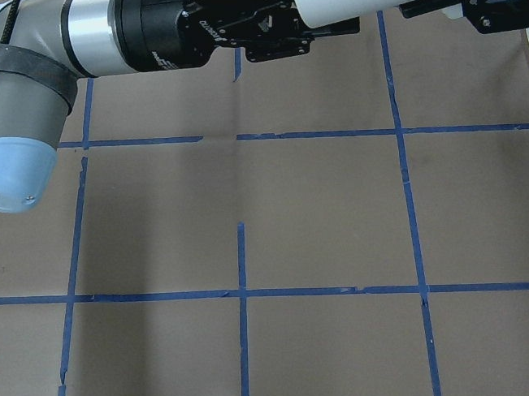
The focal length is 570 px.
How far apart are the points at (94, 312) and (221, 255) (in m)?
0.191
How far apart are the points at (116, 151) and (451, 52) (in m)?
0.563
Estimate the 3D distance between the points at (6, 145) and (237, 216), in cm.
45.1
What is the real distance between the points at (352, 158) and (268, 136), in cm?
13.1
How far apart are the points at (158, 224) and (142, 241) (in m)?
0.033
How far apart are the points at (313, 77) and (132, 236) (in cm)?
38.1
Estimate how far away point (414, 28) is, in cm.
94.7
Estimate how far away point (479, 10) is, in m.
0.381
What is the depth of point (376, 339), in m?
0.751
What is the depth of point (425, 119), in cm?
87.6
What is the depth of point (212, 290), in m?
0.790
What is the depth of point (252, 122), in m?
0.896
